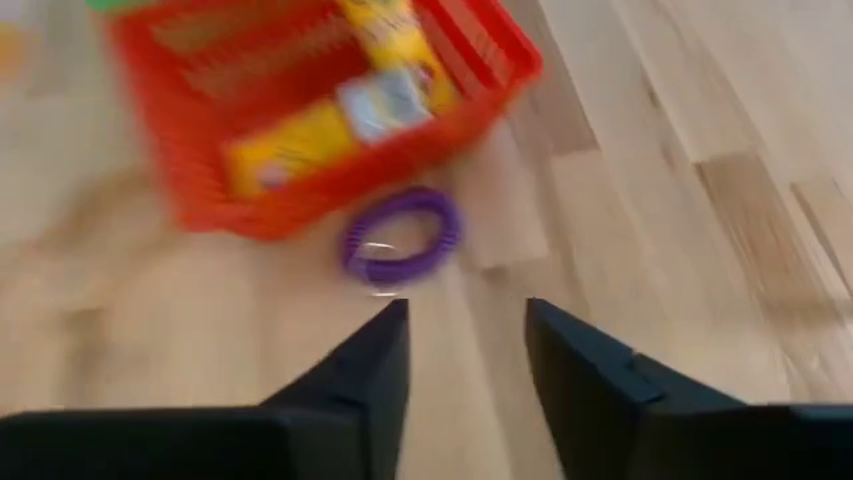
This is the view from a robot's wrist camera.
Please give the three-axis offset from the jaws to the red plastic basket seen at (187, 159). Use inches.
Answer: left: 4.4, then up: 1.0, then forward: 3.1
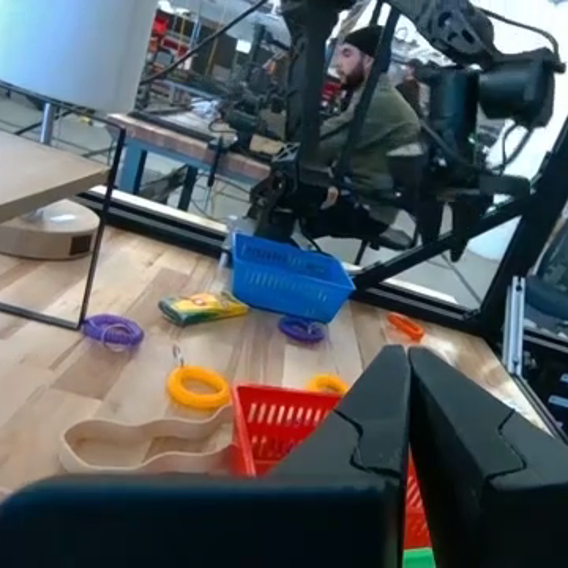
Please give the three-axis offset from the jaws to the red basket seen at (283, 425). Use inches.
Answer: left: 2.5, then down: 6.3, then forward: 8.3
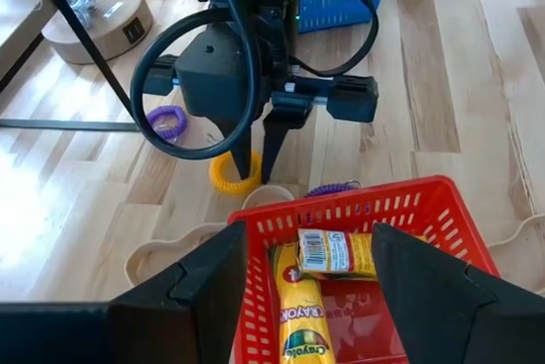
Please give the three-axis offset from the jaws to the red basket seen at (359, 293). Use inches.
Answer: right: 1.9, then down: 3.9, then forward: 3.9
